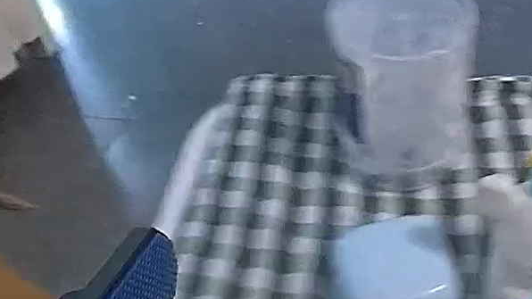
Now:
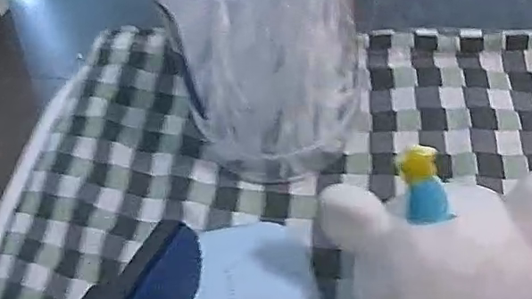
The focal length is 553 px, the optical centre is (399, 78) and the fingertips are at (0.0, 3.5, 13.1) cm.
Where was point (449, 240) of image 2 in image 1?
out of view
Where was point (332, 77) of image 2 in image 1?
[454, 113]
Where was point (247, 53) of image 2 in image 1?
[392, 98]
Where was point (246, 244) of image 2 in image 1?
[402, 230]
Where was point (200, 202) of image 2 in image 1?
[352, 206]
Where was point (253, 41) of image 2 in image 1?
[397, 89]
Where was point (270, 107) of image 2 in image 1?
[408, 136]
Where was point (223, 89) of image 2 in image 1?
[371, 123]
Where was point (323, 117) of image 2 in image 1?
[447, 142]
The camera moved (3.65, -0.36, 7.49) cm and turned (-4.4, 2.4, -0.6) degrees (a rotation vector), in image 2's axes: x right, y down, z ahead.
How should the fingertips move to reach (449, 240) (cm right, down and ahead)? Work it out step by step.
Match in image 1: out of view, so can't triangulate
Depth by eye ~ 11.1 cm
Right of the camera = (x - centre x) * depth / focal length = (449 - 399) * 11.1 / 553 = 1.0 cm
Down from the camera = (y - centre y) * depth / focal length = (240 - 78) * 11.1 / 553 = 3.3 cm
Offset = (right, down, depth) - fingertips = (1.0, 3.3, 11.1) - (0.0, 3.5, 13.1) = (1.0, -0.2, -2.0) cm
Would the fingertips close on that exact spot? yes
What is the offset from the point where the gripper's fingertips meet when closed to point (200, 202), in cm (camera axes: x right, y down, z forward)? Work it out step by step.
Match in image 1: (352, 206)
Lens distortion: too large to triangulate
Depth by eye ~ 18.4 cm
Right of the camera ~ -7.1 cm
Down from the camera ~ 4.4 cm
Offset = (right, down, depth) - fingertips = (-7.1, 4.4, 18.4) - (0.0, 3.5, 13.1) = (-7.1, 0.9, 5.3) cm
Would the fingertips close on that exact spot? no
